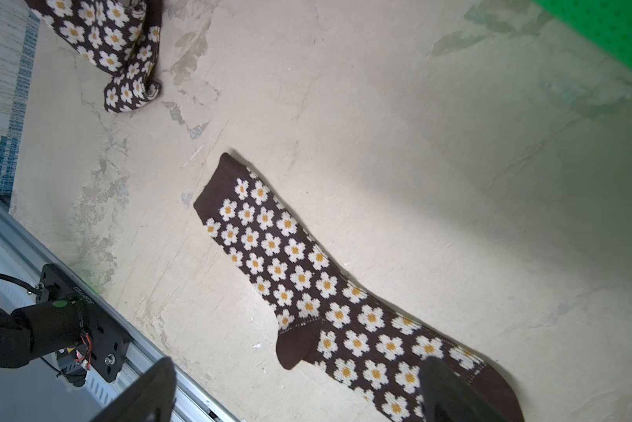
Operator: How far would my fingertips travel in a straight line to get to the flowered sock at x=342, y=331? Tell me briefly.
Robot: approx 14.9 cm
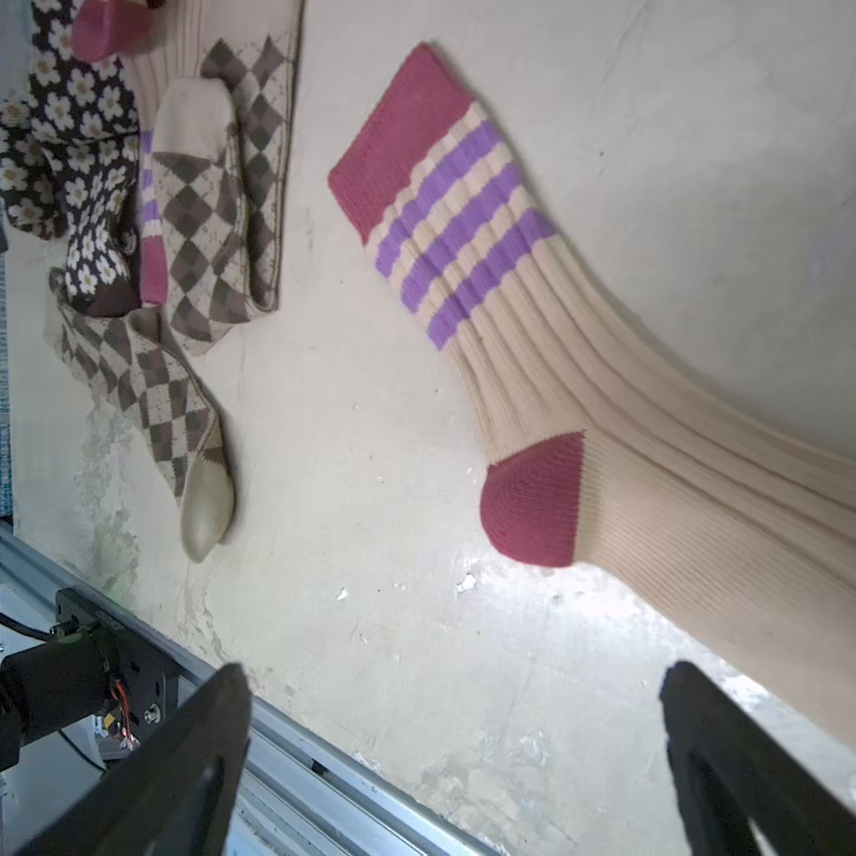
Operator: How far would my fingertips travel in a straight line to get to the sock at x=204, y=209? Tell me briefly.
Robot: approx 28.8 cm
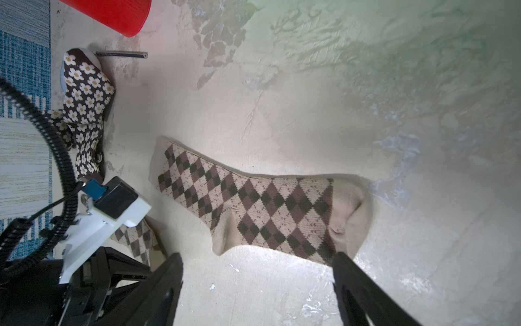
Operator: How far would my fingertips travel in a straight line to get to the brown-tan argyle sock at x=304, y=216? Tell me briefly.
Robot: approx 10.5 cm
